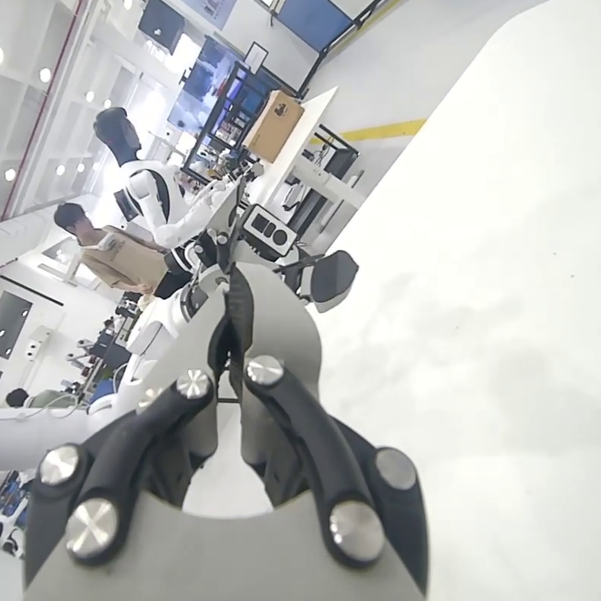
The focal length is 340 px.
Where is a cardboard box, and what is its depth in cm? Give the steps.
Position in the image: (279, 115)
Edge pixels: (256, 155), (290, 97)
Size in the image = √((290 − 256)² + (155 − 97)²) = 67 px
Physical size ≈ 33.3 cm
Depth = focal length × physical size / size in the image = 340 × 33.3 / 67 = 169.0 cm
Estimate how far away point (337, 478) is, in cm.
6.4
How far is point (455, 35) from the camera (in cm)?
197.6
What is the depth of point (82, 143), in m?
5.123
